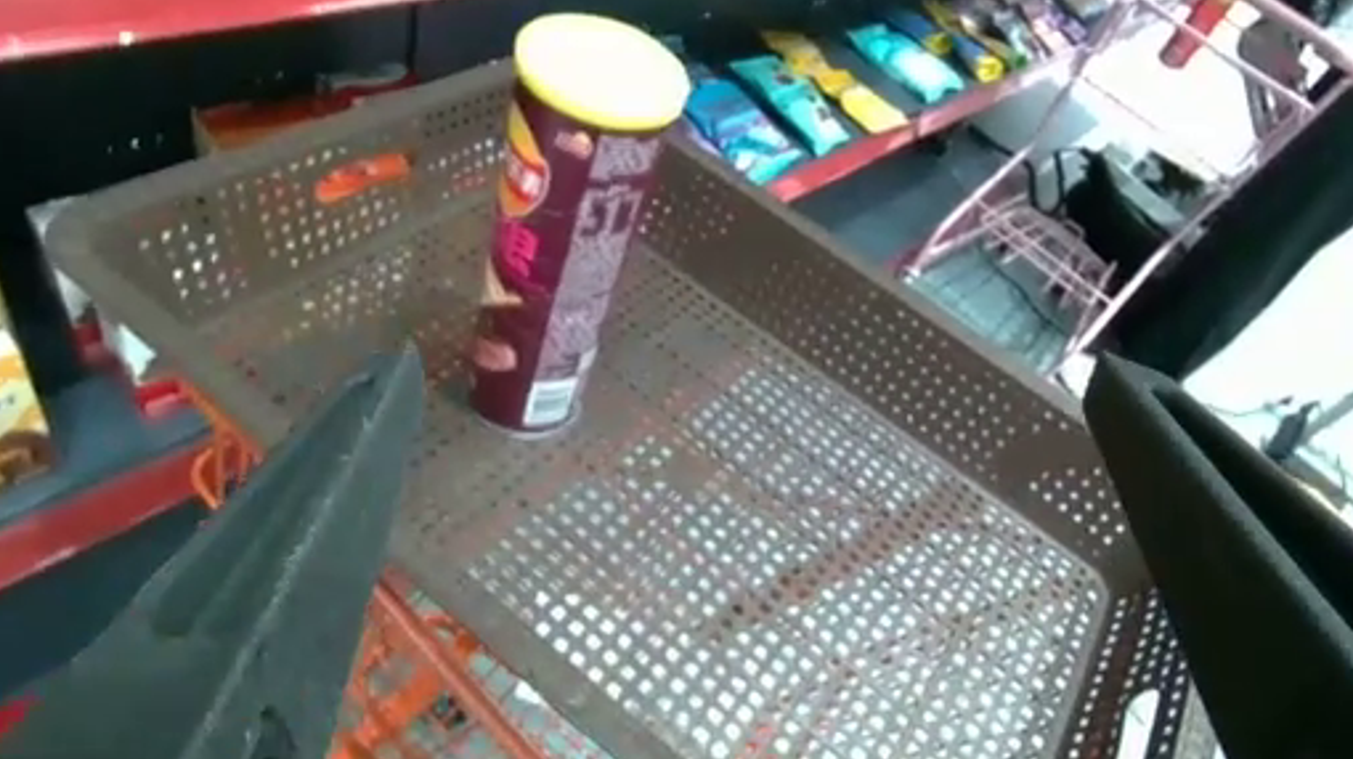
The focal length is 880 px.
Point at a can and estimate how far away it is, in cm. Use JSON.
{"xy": [600, 80], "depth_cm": 34.0}
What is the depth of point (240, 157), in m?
0.445
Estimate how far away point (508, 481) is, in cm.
45.9
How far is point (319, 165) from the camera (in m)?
0.474
